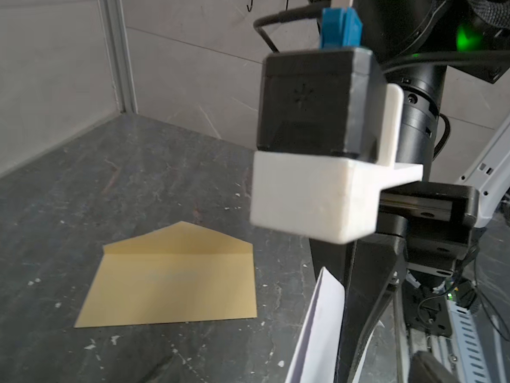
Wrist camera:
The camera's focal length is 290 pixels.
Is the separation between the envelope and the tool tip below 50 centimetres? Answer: Yep.
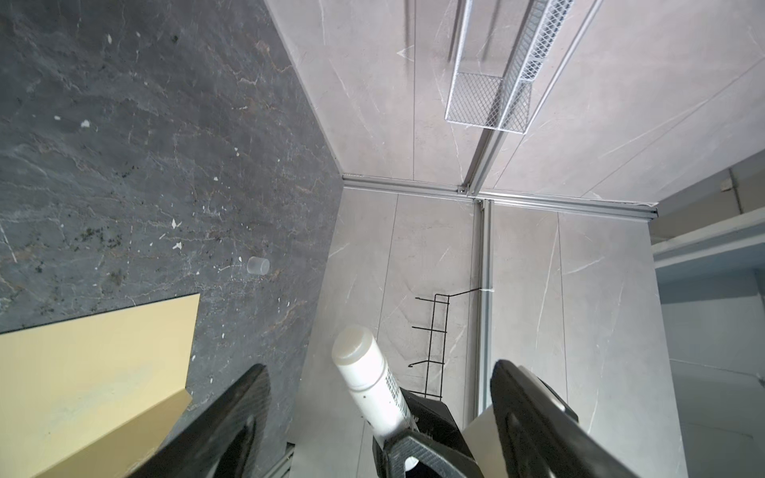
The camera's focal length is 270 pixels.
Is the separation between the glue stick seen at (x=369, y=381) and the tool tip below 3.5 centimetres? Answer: Nope.
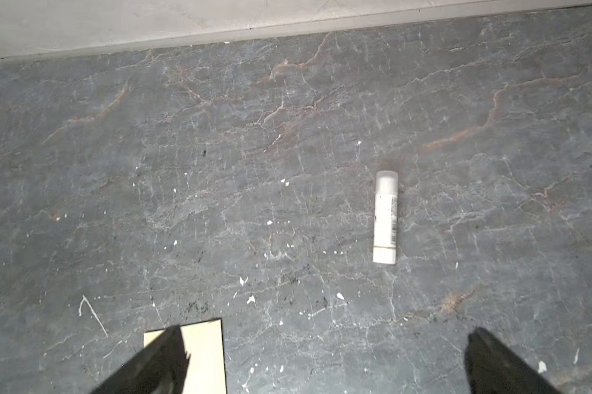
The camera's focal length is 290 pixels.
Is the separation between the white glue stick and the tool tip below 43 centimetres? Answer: Yep.
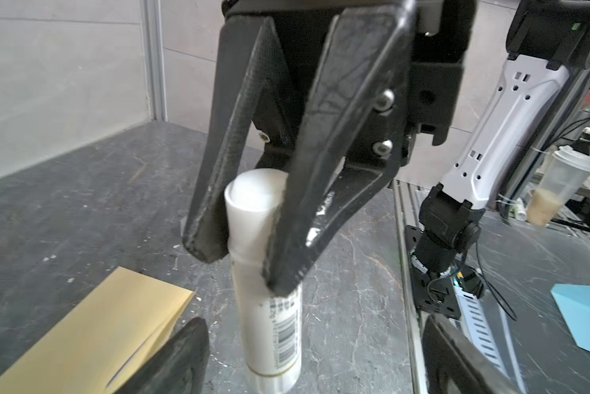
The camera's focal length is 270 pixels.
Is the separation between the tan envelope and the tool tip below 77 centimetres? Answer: Yep.
